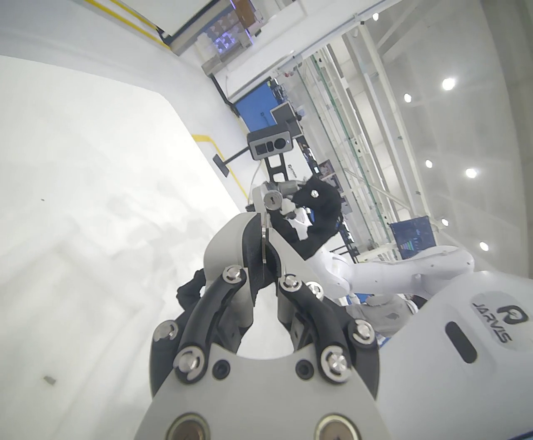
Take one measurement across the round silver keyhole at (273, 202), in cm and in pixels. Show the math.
True size: about 2.1 cm
Edges: (273, 190), (273, 210)
Size in the image = 210 - 190 = 20 px
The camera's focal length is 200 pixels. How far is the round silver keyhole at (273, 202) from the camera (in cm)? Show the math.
Distance from the camera = focal length * true size / size in the image = 200 * 2.1 / 20 = 21.0 cm
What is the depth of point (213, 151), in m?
2.741
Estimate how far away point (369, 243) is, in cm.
541.0
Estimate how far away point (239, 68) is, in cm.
376.2
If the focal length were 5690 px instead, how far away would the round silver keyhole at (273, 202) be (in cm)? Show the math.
Distance from the camera = focal length * true size / size in the image = 5690 * 2.1 / 20 = 597.5 cm
